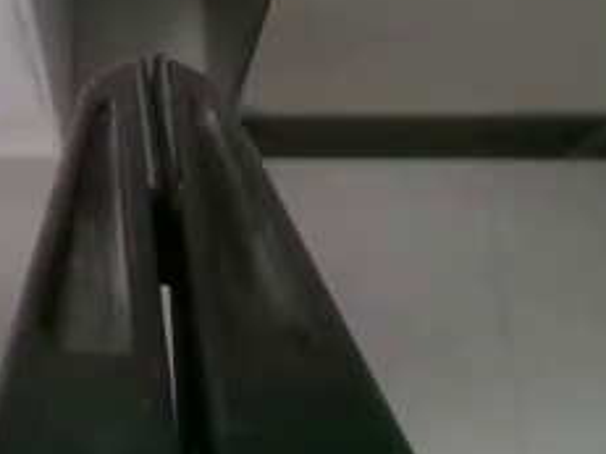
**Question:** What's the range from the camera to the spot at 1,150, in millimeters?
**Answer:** Approximately 1001 millimeters.

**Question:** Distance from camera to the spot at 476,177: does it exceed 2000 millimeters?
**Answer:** no

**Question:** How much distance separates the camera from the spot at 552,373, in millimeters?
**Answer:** About 1138 millimeters from the camera.

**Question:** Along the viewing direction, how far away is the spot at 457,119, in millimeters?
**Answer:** 1137 millimeters from the camera.

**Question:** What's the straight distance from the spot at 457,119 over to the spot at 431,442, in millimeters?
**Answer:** ~387 millimeters

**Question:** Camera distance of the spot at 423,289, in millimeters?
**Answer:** Close to 1113 millimeters.

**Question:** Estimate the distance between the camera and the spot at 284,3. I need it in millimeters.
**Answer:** Roughly 849 millimeters.

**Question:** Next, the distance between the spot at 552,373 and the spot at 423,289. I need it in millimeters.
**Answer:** Roughly 175 millimeters in a straight line.

